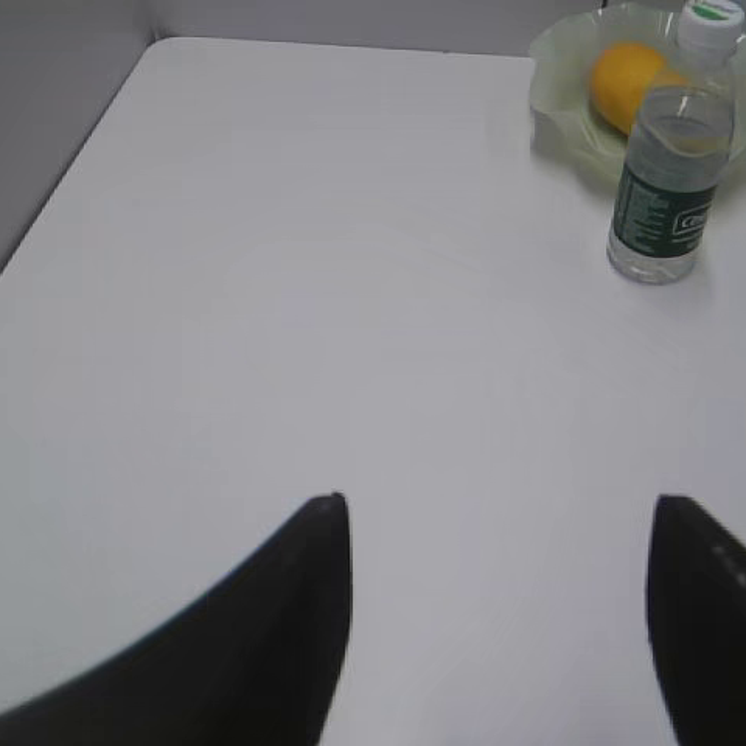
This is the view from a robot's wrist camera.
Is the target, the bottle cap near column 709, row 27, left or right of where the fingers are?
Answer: Right.
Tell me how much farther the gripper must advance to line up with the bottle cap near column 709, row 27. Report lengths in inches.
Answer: Approx. 12.5 inches.
